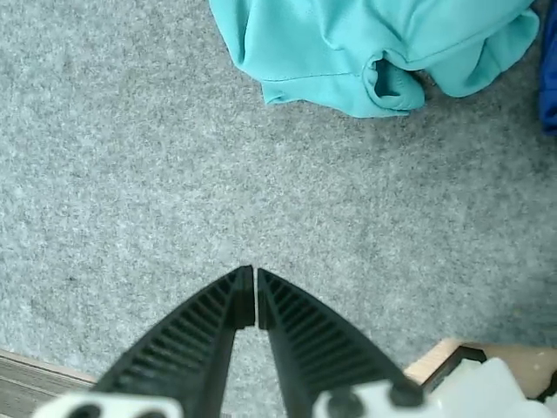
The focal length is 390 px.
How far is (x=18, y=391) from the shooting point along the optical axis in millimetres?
1094

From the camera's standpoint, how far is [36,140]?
0.294 metres

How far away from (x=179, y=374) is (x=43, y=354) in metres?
0.302

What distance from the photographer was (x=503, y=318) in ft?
0.738

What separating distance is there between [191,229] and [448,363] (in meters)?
0.183

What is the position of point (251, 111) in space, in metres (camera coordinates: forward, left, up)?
(0.248, 0.016, 0.063)

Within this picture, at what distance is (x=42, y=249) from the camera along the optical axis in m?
0.306

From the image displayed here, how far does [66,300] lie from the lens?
306 mm

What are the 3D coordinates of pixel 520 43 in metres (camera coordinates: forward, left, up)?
(0.192, -0.119, 0.082)

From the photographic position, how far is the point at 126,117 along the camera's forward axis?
0.272 meters

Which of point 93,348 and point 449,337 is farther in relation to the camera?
point 93,348

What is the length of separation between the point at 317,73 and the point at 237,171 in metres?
0.081

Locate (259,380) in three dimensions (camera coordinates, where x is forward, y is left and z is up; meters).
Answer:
(0.272, 0.012, -0.118)

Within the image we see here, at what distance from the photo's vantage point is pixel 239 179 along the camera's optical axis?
25.7 centimetres

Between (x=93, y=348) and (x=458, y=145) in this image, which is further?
(x=93, y=348)

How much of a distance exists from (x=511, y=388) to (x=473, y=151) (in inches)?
4.74

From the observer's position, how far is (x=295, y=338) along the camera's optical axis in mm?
97

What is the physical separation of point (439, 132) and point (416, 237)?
6.1cm

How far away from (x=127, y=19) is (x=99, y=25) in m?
0.022

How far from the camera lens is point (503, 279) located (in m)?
0.223

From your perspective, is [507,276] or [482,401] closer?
[482,401]

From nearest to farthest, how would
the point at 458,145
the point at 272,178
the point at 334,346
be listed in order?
the point at 334,346 → the point at 458,145 → the point at 272,178

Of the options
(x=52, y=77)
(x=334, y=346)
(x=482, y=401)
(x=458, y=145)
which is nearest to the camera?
(x=334, y=346)
